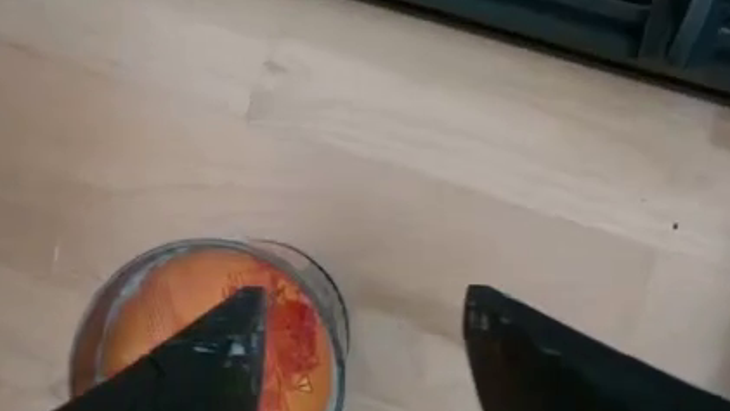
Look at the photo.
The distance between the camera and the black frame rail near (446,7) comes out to 24 cm.
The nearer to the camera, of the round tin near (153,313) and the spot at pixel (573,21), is the round tin near (153,313).
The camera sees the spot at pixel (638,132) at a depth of 24 cm.
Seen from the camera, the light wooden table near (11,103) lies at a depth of 24 cm.
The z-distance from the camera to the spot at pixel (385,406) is 23 cm.
